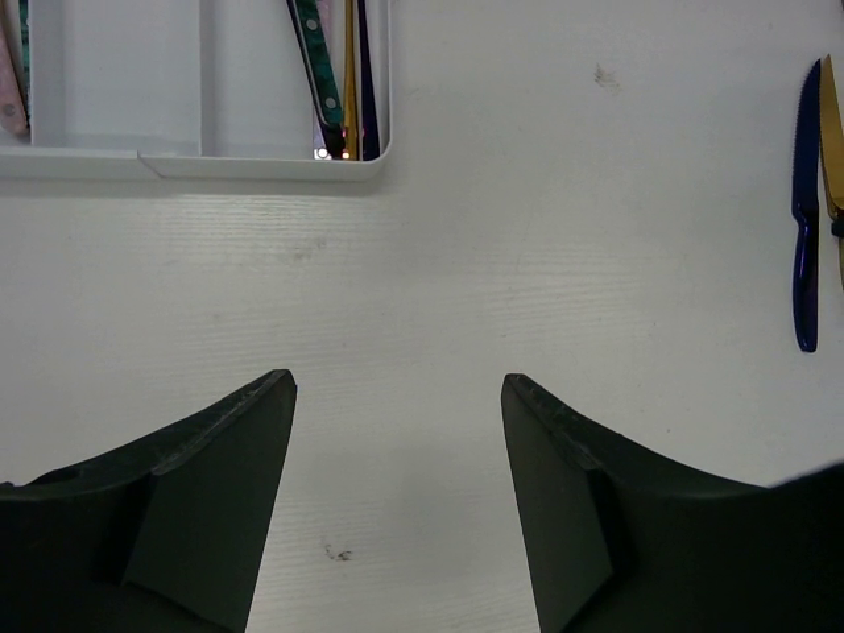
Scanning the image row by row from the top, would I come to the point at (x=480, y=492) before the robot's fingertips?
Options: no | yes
no

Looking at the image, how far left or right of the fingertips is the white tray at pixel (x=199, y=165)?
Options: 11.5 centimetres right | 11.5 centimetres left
11.5 centimetres left

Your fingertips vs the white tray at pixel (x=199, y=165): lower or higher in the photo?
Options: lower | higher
lower

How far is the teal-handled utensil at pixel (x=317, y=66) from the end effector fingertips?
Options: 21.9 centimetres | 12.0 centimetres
21.9 centimetres

